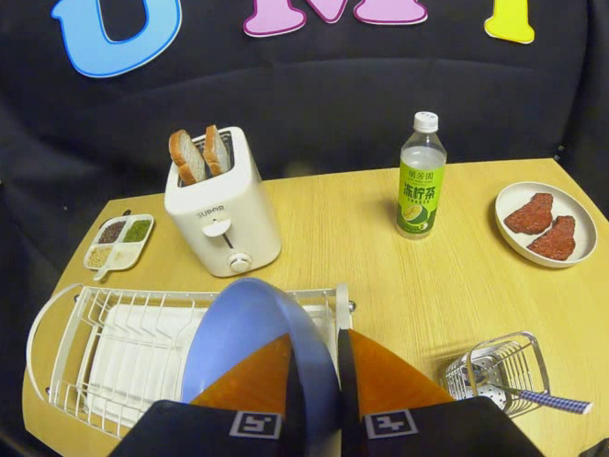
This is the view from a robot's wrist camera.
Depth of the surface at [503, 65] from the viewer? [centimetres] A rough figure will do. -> 46 cm or so.
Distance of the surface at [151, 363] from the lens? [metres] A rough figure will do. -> Looks like 0.33 m.
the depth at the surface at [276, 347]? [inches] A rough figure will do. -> I'd estimate 5 in.
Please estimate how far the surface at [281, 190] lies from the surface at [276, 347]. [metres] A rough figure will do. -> They're about 0.49 m apart.
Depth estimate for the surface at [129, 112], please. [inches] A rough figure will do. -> Estimated at 20 in.
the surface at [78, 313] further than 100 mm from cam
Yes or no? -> Yes.
